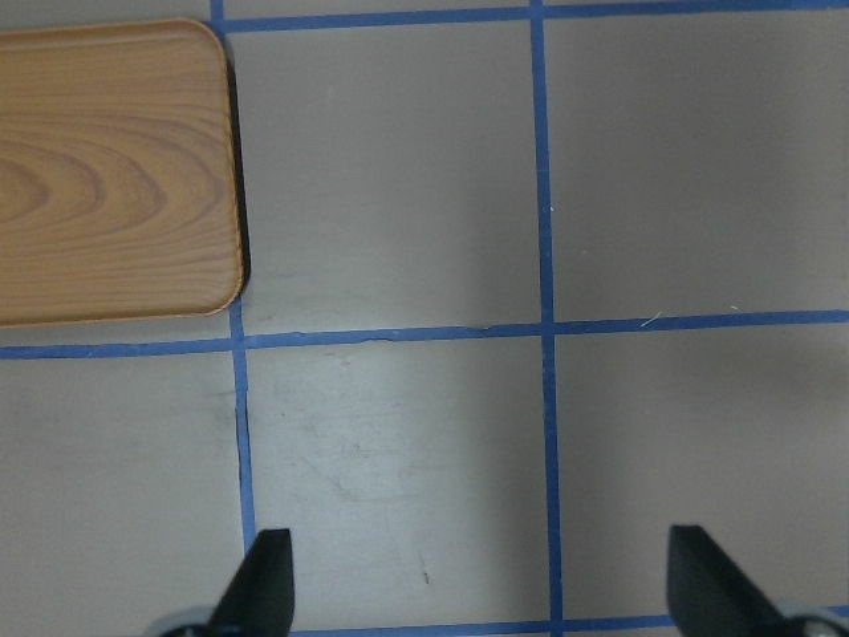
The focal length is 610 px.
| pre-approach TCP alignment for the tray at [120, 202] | Left: 249 mm / up: 115 mm. |
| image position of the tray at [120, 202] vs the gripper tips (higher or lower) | Higher. |
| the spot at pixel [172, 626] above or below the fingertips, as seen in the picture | Below. |
